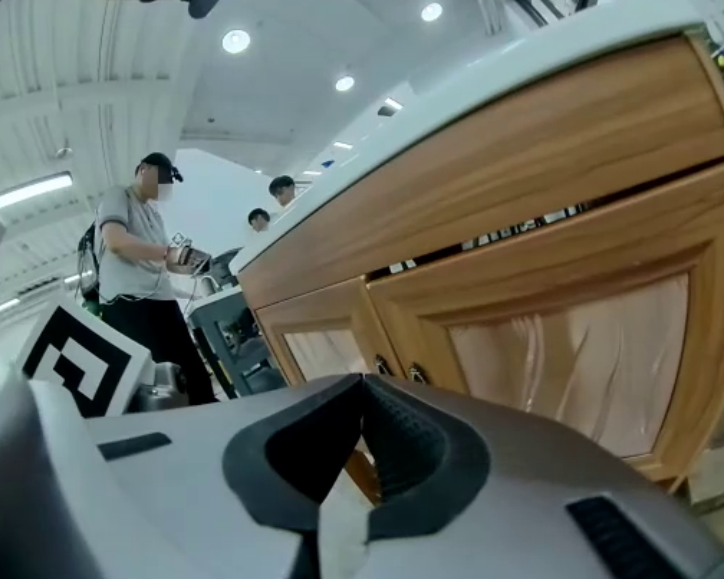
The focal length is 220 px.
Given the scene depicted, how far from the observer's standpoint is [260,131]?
4866 mm

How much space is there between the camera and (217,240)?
114.32 inches

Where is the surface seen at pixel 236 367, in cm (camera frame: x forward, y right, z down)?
(90.4, -57.6, 36.4)

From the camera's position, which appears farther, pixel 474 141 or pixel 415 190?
pixel 415 190

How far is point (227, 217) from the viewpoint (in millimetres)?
3144

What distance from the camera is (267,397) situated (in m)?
0.079

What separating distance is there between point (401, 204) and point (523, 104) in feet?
0.319

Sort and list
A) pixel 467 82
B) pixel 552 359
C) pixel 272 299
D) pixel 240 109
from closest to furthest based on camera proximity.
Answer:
pixel 467 82 → pixel 552 359 → pixel 272 299 → pixel 240 109

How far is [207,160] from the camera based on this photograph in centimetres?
306.7

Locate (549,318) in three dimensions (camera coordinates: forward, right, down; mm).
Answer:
(112, 119, 21)

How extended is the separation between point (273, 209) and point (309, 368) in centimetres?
442.1

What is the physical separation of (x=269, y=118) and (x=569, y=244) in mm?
6885

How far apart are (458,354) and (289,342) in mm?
270

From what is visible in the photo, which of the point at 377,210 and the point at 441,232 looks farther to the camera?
the point at 377,210

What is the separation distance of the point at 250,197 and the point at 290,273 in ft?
14.166

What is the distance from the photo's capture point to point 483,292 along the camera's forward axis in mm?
128

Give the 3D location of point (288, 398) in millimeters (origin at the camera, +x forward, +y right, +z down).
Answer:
(79, -29, 43)

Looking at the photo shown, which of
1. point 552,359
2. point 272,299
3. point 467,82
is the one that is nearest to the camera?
point 467,82

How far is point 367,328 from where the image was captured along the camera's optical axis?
0.683 feet

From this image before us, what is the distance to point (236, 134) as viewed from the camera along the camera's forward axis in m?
4.672

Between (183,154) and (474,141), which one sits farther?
(183,154)

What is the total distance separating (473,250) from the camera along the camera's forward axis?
12.4cm

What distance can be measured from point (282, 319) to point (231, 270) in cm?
16.1
